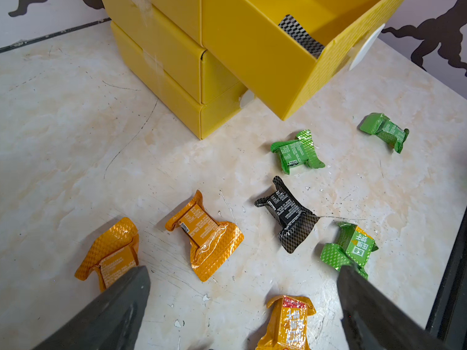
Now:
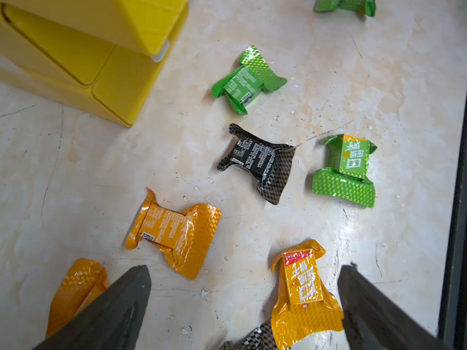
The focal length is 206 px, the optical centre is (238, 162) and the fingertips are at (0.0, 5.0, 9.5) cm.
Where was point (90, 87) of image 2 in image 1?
[203, 106]
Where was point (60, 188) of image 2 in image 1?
[129, 157]
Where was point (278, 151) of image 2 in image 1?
[303, 213]
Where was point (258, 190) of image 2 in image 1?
[278, 235]
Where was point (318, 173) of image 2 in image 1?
[328, 245]
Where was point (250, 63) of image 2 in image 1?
[303, 140]
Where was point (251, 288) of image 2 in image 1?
[244, 314]
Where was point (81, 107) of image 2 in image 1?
[175, 110]
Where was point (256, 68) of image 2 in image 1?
[305, 146]
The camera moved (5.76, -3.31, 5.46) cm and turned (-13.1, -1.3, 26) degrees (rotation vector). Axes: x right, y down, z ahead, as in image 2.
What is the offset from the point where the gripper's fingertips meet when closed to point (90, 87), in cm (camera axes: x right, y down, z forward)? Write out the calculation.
Same point in image 1: (203, 106)
Lens distortion: small
With the camera's turn undone = (203, 106) rotated by (13.1, 1.3, -26) degrees = (171, 76)
Disparity in x = 171 - 90 = 81 px
Pixels from centre = 171 - 238 = -67 px
Depth = (focal length * move right - pixels from centre * move ahead) / disparity = (206 * 5.76 - (-67) * 5.46) / 81 = (1186.56 - (-365.82)) / 81 = 1552.38 / 81 = 19.2 cm
Right of the camera: about -13.8 cm
Down from the camera: about -6.6 cm
From the fingertips = (right, down, depth) - fingertips = (-13.8, -6.6, 19.2) - (0.0, 5.0, 9.5) = (-13.8, -11.6, 9.7) cm
Between the fingers? no
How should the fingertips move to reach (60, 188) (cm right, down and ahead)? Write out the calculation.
Same point in image 1: (129, 157)
Lens distortion: small
With the camera's turn undone = (129, 157) rotated by (13.1, 1.3, -26) degrees = (133, 159)
Disparity in x = 133 - 60 = 73 px
Pixels from centre = 133 - 238 = -105 px
Depth = (focal length * move right - pixels from centre * move ahead) / disparity = (206 * 5.76 - (-105) * 5.46) / 73 = (1186.56 - (-573.3)) / 73 = 1759.86 / 73 = 24.1 cm
Right of the camera: about -20.9 cm
Down from the camera: about 2.9 cm
From the fingertips = (right, down, depth) - fingertips = (-20.9, 2.9, 24.1) - (0.0, 5.0, 9.5) = (-20.9, -2.1, 14.6) cm
Between the fingers? no
